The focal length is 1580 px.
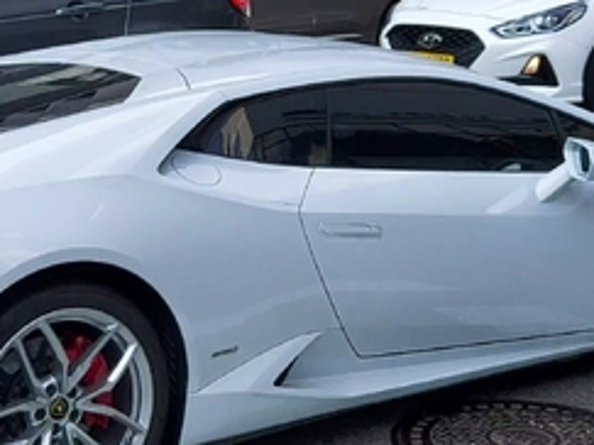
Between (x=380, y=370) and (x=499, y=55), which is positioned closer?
(x=380, y=370)

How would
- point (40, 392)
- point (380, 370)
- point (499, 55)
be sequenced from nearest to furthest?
point (40, 392) < point (380, 370) < point (499, 55)

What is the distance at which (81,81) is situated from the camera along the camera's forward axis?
523 centimetres

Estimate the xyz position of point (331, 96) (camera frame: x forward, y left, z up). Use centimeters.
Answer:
(525, -11, 42)

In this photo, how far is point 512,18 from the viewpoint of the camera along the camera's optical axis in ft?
38.1

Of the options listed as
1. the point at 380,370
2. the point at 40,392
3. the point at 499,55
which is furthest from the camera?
the point at 499,55

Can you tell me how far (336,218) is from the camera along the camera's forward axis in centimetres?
505

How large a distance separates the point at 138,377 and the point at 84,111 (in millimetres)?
857

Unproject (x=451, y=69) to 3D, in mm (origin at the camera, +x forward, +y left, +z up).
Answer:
(5713, -553, 551)

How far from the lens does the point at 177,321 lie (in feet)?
15.2

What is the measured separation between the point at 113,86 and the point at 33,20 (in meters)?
2.82

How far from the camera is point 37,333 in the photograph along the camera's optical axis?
14.4 ft

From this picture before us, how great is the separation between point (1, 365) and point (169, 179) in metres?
0.77

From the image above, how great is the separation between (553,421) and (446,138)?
3.50 ft

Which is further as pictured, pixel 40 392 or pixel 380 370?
pixel 380 370

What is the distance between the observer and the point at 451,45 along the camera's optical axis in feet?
38.4

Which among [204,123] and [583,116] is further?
[583,116]

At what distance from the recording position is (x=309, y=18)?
13547 mm

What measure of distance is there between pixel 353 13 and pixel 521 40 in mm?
2673

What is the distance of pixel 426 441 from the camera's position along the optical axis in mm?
5420

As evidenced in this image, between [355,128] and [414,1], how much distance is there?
7184 millimetres

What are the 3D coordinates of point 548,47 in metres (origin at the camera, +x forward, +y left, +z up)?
(11.56, -1.83, 1.27)

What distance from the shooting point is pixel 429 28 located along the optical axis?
11.8 metres
